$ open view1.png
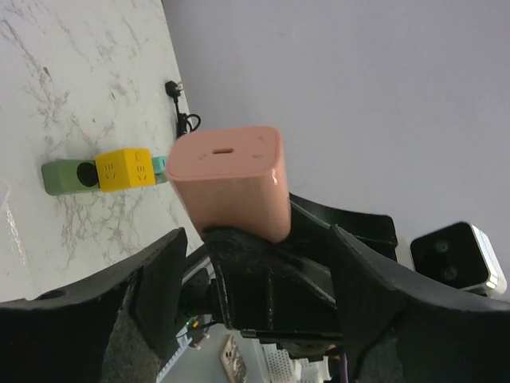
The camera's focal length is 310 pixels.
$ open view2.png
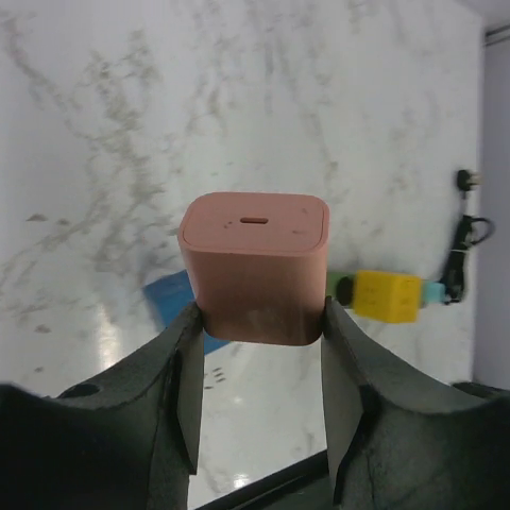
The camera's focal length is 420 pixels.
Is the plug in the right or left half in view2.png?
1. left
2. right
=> 2
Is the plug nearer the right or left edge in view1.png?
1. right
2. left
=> 2
